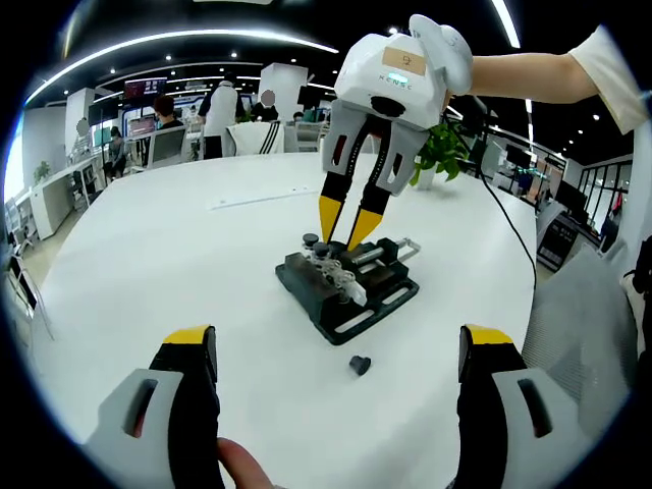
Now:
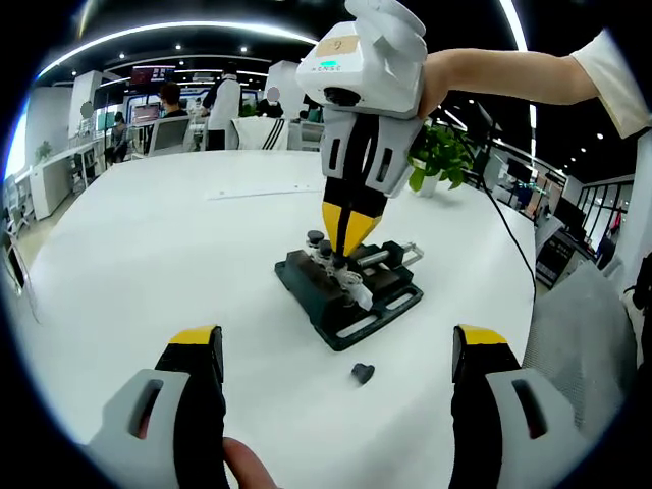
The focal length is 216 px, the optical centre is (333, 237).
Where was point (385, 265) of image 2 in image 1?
[381, 261]
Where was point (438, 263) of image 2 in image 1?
[436, 257]
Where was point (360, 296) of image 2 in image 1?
[354, 293]
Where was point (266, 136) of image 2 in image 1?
[262, 140]
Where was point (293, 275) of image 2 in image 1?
[292, 276]
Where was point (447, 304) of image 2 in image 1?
[444, 295]
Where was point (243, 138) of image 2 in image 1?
[240, 143]
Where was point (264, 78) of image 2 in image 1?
[257, 82]
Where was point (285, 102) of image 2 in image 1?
[280, 104]
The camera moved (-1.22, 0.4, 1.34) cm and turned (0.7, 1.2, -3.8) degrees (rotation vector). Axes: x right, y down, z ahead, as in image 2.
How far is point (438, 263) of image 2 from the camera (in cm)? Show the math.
In image 1: (436, 257)
Lens distortion: too large to triangulate
Depth ~ 36.0 cm
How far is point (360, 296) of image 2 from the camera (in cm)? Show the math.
In image 1: (354, 293)
Lens distortion: small
Corrected for the turn = (354, 293) rotated by (-0.7, -1.2, 3.8) degrees = (346, 297)
Shift in x = 346 - 360 = -14 px
Pixels from centre = 346 - 333 = 13 px
Depth = (focal length * move right - pixels from centre * move ahead) / shift = (216 * (-1.22) - 13 * 1.34) / (-14) = (-263.52 - 17.42) / (-14) = -280.94 / (-14) = 20.1 cm
